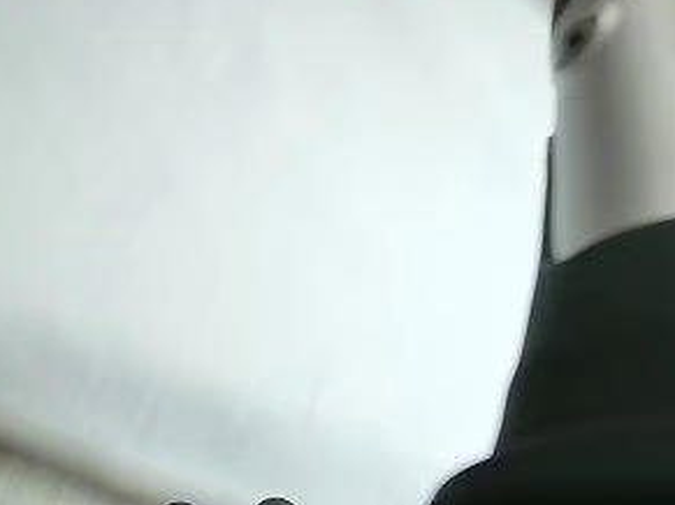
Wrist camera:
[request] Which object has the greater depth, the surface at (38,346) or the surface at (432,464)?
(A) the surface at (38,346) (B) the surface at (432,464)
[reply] B
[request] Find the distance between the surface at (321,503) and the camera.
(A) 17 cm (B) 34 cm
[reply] B
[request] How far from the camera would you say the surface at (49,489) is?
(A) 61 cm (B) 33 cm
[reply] B
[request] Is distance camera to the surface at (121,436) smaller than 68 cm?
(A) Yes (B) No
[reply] A
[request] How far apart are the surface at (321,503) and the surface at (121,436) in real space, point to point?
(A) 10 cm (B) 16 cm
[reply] A
